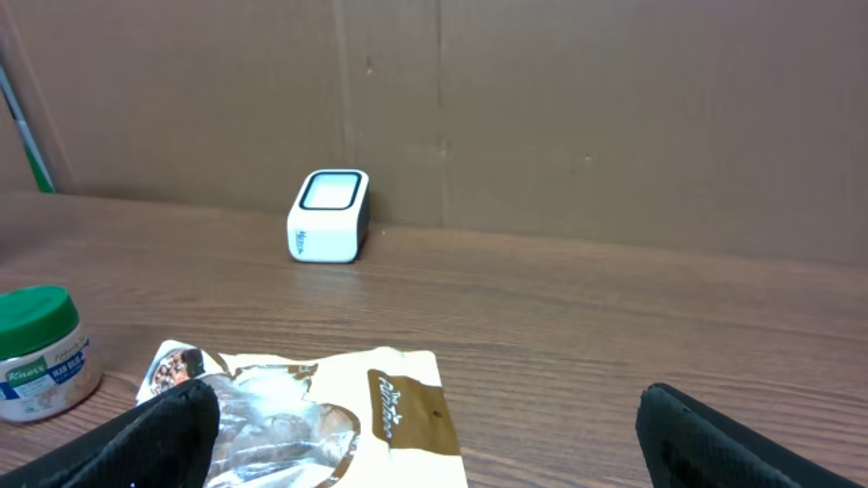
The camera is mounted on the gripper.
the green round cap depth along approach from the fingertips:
19.7 centimetres
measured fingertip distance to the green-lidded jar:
36.5 centimetres
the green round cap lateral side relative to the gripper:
left
